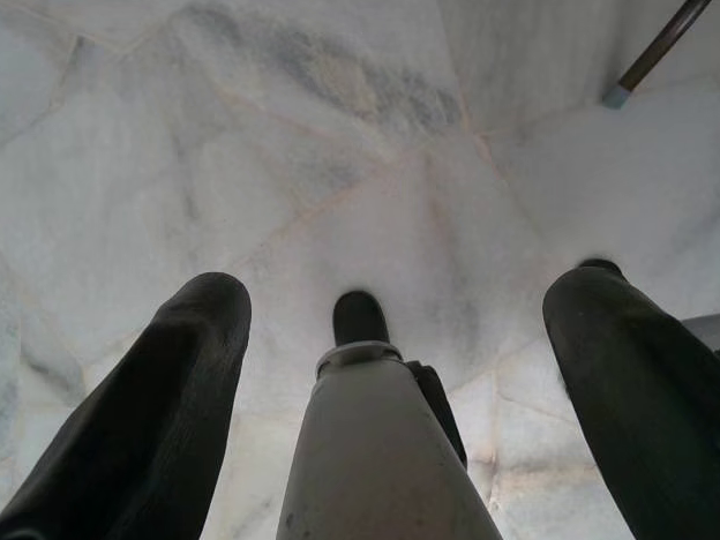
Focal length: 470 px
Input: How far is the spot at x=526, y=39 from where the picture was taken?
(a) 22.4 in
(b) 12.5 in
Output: a
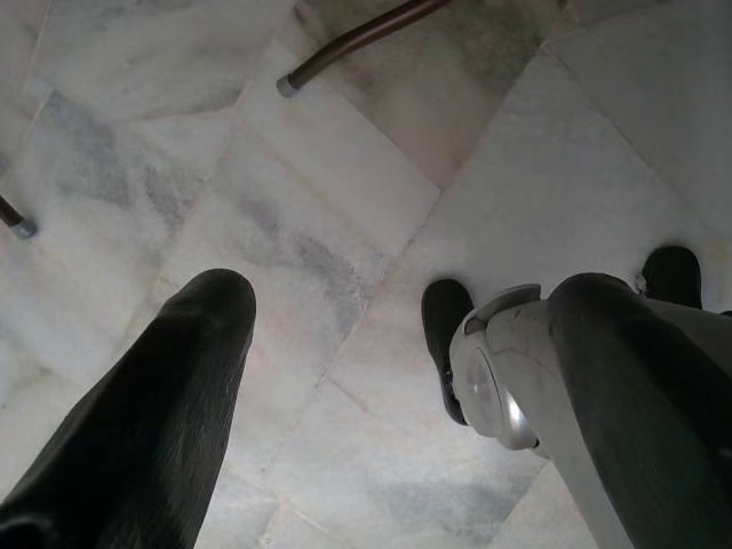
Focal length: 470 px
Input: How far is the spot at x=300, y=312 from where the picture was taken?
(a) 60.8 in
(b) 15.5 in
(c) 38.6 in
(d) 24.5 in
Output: d
